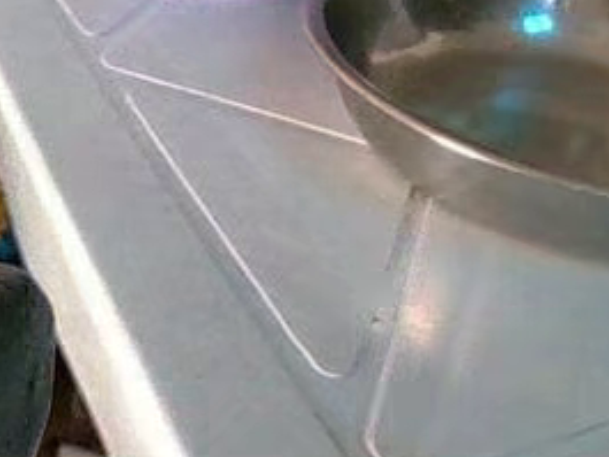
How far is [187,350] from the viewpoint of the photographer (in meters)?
0.181

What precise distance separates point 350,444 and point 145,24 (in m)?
0.188

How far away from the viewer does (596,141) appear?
274 mm

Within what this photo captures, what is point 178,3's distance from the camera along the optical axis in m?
0.325

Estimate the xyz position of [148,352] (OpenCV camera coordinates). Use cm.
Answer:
(-3.0, 2.4, 17.9)

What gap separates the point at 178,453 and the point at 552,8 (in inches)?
8.43

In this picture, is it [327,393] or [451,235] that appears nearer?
[327,393]

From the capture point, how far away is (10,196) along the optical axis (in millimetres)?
263

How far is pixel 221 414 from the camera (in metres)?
0.167

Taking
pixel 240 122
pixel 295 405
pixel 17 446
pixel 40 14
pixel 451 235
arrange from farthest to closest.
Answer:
pixel 40 14 > pixel 240 122 > pixel 451 235 > pixel 295 405 > pixel 17 446

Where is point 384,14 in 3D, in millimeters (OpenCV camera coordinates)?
(24, -64, 287)

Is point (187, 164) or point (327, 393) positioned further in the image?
point (187, 164)

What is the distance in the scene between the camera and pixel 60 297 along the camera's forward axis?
0.219 metres

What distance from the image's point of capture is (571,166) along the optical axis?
0.859ft

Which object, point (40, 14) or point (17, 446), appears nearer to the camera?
point (17, 446)

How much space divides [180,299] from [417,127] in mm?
63

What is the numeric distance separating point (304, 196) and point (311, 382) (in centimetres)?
6.6

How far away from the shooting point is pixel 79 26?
306 mm

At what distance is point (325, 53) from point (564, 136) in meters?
0.084

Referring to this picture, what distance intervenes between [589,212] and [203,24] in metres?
0.162

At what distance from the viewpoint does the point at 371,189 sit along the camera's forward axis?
23.7 cm

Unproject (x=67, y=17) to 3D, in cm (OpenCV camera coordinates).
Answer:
(-7.8, -7.0, 31.1)

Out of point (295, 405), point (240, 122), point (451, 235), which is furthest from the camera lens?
point (240, 122)
